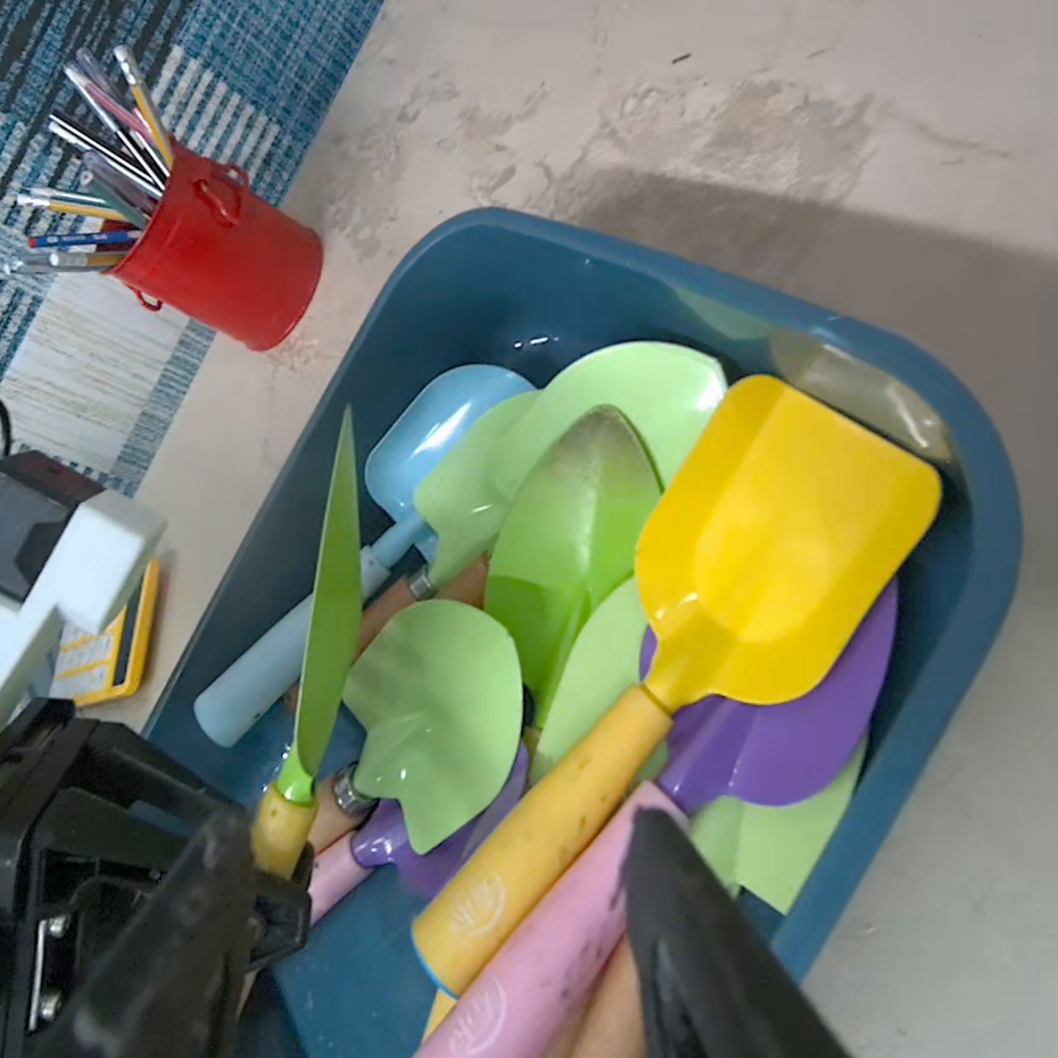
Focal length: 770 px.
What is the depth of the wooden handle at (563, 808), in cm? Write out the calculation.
Physical size ≈ 10.2 cm
Endpoints: (427, 969), (655, 701)
Size in pixels = √((655 − 427)² + (969 − 701)²) = 352 px
Depth = focal length × physical size / size in pixels = 770 × 10.2 / 352 = 22.3 cm
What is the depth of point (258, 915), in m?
0.228
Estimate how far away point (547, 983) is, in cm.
20.9
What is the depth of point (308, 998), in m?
0.328
